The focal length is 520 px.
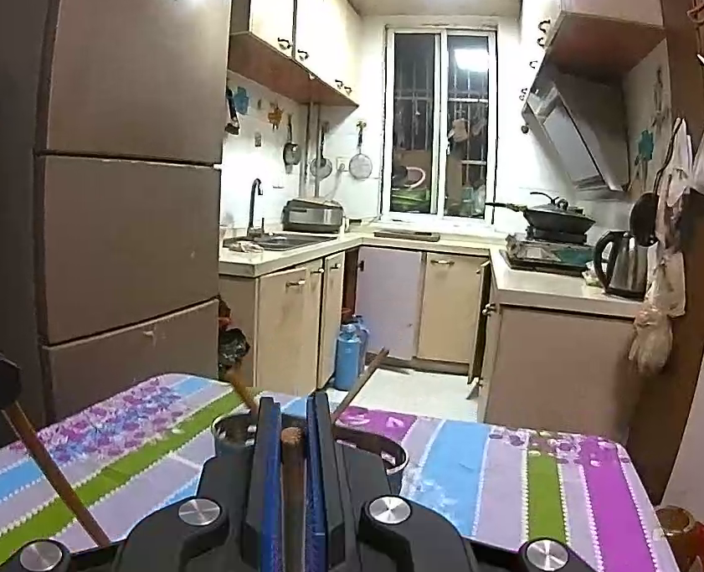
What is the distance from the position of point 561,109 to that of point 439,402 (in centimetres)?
156.9

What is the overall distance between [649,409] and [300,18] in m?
2.175

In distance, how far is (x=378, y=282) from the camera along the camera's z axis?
121.04 inches

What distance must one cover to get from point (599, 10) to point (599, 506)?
1.440 metres

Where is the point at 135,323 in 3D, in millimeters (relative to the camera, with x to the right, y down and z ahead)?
(-454, 81, 1018)

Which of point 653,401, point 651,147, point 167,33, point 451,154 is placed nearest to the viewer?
point 167,33

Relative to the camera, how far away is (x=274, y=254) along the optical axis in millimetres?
2007

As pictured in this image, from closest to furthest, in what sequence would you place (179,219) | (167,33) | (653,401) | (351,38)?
(167,33), (179,219), (653,401), (351,38)

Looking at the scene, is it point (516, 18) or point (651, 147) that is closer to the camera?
point (651, 147)

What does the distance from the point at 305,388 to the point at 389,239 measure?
1147 mm

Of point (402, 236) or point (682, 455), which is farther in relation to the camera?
point (402, 236)

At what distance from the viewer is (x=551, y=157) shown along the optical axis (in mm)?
3095

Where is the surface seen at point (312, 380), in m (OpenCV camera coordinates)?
(-0.183, 0.450, 2.424)

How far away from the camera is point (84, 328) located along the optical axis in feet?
2.899

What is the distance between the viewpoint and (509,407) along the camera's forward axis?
1.570 metres

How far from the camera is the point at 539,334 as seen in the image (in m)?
1.501

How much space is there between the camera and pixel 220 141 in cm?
125.0

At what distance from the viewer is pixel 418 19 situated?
10.673 ft

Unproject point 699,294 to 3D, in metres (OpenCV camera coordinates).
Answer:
(0.923, 0.027, 1.137)

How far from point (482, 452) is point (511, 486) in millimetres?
95

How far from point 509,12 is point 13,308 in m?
3.295

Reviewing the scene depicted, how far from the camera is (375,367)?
304.3 centimetres

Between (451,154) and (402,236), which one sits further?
(451,154)
